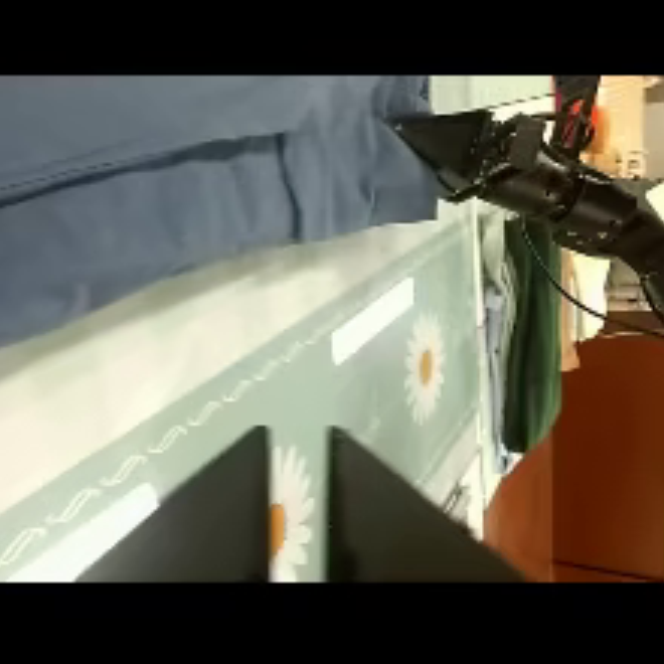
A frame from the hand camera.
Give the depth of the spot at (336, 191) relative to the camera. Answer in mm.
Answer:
Around 551 mm.
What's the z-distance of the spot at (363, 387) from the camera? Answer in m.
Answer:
Around 0.622 m.
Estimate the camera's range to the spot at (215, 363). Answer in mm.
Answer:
Around 434 mm.
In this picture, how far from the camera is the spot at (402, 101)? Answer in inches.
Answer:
Around 24.1 in.
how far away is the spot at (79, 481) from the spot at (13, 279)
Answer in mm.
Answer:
Around 102 mm.
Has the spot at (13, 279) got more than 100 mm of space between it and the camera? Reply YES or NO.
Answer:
YES.
